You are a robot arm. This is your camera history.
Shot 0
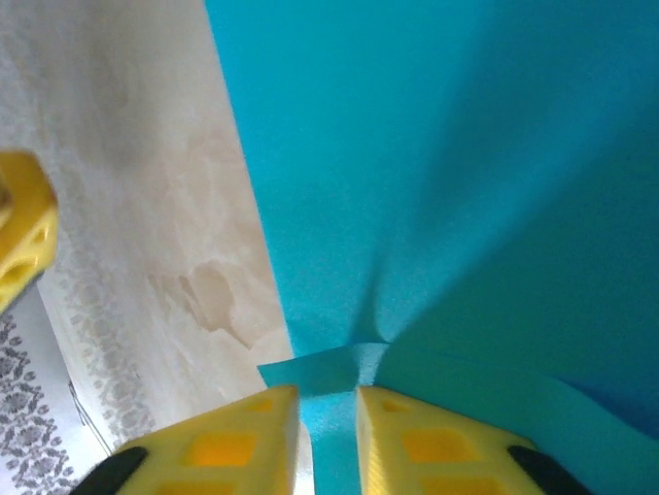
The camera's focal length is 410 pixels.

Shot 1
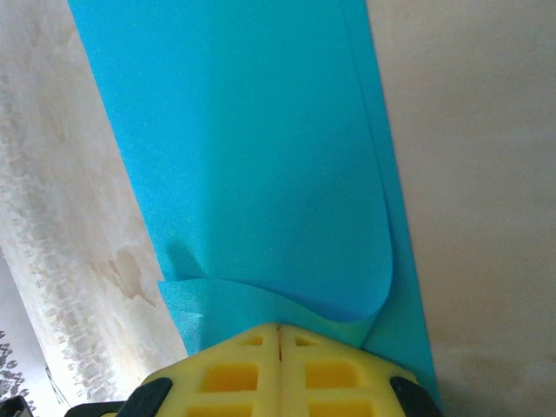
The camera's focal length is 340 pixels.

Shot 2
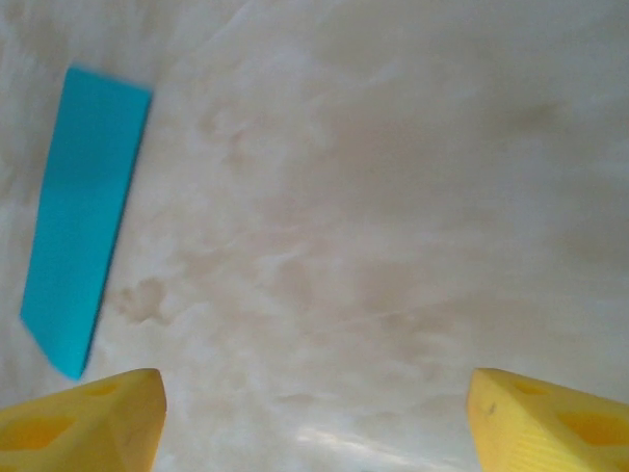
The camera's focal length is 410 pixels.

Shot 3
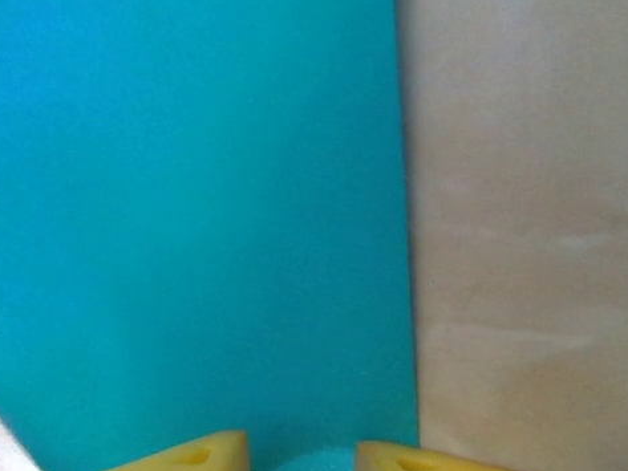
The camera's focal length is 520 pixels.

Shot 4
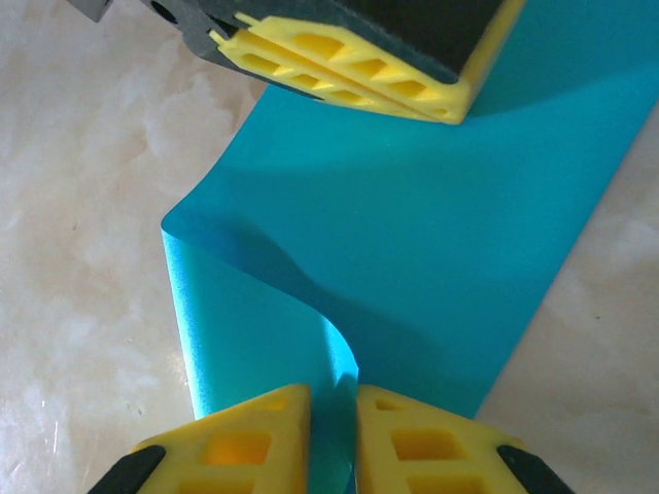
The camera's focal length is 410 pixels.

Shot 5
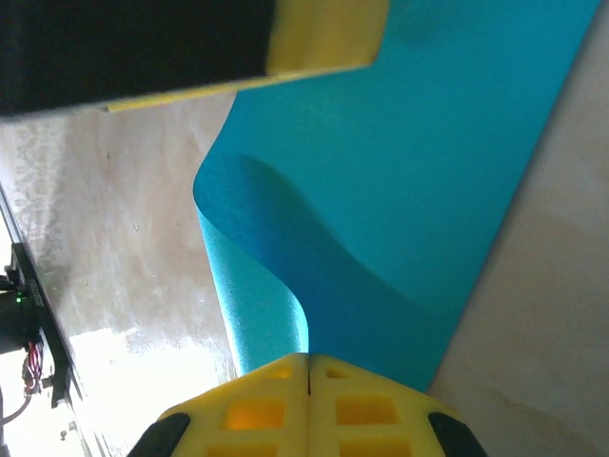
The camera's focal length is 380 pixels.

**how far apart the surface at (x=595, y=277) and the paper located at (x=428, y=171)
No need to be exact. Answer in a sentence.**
I'd say 39mm.

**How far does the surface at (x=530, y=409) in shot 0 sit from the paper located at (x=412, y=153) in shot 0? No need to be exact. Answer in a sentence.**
That's roughly 44mm.

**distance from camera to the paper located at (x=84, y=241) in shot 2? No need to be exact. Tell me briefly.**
Looks like 271mm.

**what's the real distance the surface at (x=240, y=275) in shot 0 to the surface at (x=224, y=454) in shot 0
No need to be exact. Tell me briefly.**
About 59mm apart.

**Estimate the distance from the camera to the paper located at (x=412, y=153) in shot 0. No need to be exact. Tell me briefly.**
66mm, roughly.

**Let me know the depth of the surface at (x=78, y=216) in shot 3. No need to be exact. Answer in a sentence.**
It's roughly 91mm from the lens.

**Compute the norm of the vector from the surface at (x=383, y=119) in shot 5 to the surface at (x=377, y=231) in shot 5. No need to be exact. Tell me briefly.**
Approximately 29mm.

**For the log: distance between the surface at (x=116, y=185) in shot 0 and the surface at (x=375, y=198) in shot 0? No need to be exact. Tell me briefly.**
Roughly 147mm in a straight line.

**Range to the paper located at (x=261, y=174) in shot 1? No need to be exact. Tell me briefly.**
Around 81mm.

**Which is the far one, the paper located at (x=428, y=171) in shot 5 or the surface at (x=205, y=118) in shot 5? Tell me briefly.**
Looks like the surface at (x=205, y=118) in shot 5.

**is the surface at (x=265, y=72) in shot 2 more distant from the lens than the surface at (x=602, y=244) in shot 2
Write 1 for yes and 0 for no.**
1

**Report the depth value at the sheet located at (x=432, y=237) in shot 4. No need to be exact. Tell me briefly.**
Somewhere near 101mm.

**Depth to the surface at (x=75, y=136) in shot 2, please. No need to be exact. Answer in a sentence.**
The camera is 278mm from the surface at (x=75, y=136) in shot 2.

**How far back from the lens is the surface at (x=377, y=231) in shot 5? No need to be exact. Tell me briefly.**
100mm from the camera.

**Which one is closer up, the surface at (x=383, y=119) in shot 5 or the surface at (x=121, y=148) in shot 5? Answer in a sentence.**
It looks like the surface at (x=383, y=119) in shot 5 is nearer.

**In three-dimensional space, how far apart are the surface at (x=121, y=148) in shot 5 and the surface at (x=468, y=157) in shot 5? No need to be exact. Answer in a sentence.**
My estimate is 197mm.

